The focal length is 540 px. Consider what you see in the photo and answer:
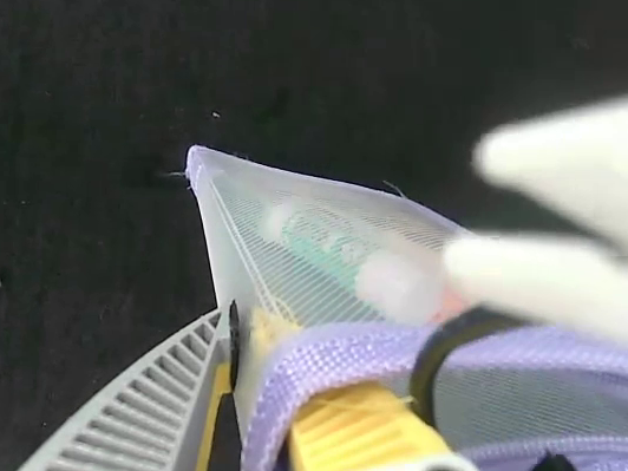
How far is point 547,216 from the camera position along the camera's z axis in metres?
0.327

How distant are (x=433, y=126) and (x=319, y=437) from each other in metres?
0.257

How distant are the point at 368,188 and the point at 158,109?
0.408 ft

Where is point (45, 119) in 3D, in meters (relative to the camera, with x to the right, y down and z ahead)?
(-0.141, -0.061, 0.278)

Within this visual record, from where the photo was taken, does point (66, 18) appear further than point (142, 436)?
Yes

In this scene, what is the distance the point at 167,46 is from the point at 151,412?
0.244 m

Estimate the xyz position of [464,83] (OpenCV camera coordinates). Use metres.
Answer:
(0.089, -0.090, 0.321)

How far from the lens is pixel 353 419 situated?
0.305ft

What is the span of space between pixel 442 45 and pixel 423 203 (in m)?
0.094

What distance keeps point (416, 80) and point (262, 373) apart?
0.251m

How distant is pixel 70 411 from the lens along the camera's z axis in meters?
0.279

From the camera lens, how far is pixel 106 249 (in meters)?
0.283

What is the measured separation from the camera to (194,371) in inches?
4.30

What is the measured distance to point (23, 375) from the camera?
27.5 cm

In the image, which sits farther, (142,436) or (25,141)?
(25,141)

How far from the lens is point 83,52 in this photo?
0.926ft

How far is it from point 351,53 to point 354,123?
0.040 meters

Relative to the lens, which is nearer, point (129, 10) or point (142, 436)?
point (142, 436)

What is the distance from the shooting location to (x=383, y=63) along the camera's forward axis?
0.313 m

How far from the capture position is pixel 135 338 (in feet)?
0.937

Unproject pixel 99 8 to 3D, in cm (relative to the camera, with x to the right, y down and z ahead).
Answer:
(-11.5, -12.1, 28.4)
